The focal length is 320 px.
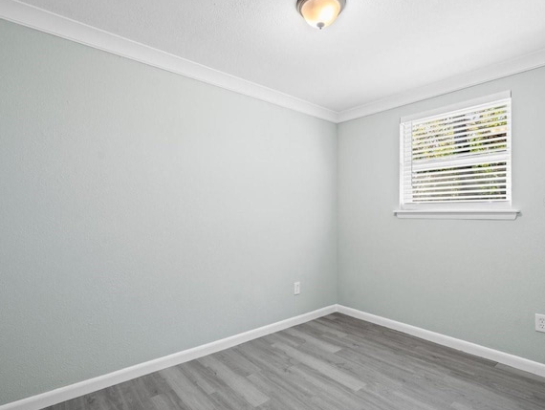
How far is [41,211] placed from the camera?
2033 mm

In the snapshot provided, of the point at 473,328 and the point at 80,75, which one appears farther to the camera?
the point at 473,328

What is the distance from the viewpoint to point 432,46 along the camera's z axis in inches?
89.8

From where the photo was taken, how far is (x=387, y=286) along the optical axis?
332cm

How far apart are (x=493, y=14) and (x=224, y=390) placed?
2.98 meters

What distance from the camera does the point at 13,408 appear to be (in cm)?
191

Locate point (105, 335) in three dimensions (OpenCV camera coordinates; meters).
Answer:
(-1.15, 0.91, 2.24)

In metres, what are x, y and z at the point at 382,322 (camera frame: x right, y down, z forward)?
(1.18, 1.25, 3.34)

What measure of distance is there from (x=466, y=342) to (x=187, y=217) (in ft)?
8.59

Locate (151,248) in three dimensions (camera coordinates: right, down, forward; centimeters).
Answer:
(-92, 33, 245)

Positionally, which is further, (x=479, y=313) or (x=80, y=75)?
(x=479, y=313)

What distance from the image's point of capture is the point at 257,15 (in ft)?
6.49

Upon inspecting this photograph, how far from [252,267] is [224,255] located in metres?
0.35

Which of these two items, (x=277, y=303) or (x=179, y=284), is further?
(x=277, y=303)

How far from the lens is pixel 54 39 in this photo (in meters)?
2.08

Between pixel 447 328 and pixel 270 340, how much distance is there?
1.64 meters

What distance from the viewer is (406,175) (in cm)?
320

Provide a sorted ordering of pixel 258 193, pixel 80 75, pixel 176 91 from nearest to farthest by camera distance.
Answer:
pixel 80 75
pixel 176 91
pixel 258 193

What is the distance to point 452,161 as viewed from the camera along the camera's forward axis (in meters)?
2.84

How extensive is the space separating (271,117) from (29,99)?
1949 mm

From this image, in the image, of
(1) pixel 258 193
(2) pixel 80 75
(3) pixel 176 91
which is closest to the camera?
(2) pixel 80 75

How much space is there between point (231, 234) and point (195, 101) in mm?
1199

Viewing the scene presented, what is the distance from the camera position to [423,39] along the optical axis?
220 cm
